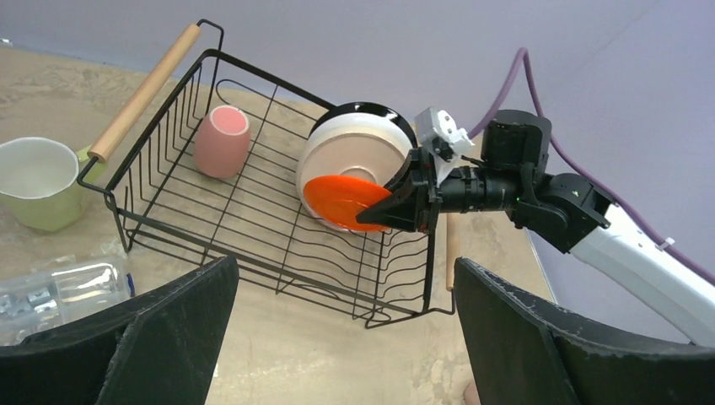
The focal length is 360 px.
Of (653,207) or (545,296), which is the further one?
(545,296)

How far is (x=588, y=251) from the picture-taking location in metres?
0.392

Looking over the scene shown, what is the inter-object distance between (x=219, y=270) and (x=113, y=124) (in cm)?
34.4

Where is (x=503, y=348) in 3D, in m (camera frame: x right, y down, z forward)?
(0.038, 0.039, 0.096)

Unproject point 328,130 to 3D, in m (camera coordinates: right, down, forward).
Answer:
(-0.055, -0.119, 0.590)

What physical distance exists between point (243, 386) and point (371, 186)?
327 millimetres

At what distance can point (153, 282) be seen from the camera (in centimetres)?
50.8

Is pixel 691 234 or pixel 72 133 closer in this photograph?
pixel 72 133

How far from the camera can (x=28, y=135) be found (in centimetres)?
52.5

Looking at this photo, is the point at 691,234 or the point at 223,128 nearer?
the point at 223,128

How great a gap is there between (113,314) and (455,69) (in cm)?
87.2

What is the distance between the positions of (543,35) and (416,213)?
0.617 meters

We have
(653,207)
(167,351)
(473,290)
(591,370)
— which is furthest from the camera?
(653,207)

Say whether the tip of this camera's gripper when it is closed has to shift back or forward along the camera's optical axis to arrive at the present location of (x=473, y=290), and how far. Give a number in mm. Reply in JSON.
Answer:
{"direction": "back", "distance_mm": 26}

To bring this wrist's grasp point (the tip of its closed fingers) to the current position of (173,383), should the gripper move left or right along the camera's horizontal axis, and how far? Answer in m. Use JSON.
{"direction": "left", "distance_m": 0.044}

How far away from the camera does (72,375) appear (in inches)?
2.49

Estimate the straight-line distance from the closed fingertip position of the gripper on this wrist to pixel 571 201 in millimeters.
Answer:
328

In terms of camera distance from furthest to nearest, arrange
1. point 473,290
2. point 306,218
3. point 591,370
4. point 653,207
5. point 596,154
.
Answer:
point 596,154 → point 653,207 → point 306,218 → point 473,290 → point 591,370

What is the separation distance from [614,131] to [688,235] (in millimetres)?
270

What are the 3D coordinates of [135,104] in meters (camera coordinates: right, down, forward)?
(-0.253, -0.112, 0.402)

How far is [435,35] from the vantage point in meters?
0.748

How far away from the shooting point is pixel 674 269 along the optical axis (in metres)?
0.366

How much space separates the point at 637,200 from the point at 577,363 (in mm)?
908

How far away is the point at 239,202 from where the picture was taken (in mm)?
614

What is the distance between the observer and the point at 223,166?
577 millimetres

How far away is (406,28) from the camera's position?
2.358 ft

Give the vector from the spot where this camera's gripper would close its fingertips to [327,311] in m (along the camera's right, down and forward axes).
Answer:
(-0.050, 0.154, 0.456)
